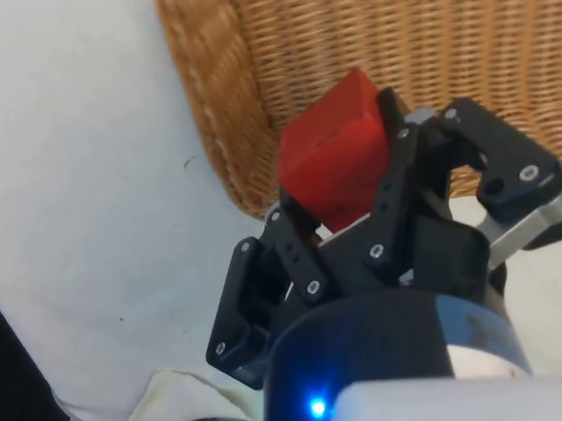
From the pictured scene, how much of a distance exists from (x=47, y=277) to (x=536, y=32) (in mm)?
450

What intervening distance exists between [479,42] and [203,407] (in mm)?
474

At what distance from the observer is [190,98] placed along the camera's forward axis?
1.015ft

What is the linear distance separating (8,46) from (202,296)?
0.27 meters

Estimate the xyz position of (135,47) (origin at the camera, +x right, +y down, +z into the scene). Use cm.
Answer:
(-9.9, -11.6, 36.1)

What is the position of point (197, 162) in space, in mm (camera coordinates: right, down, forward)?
(-67, -45, 416)

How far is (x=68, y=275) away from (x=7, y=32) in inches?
9.08

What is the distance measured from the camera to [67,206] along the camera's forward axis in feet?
1.48

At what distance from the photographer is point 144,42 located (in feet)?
1.18

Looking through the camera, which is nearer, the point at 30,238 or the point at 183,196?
the point at 183,196

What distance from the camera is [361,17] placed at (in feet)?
1.07

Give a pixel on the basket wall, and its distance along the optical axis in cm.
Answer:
[229, 132], 33.8 cm

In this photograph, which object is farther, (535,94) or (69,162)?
(69,162)

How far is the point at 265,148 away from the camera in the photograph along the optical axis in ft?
1.23

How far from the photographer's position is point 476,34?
0.33 metres

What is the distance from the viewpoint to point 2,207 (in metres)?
0.46

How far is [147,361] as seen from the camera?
58.5cm

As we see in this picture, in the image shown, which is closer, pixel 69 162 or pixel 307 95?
pixel 307 95

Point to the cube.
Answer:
[334, 153]
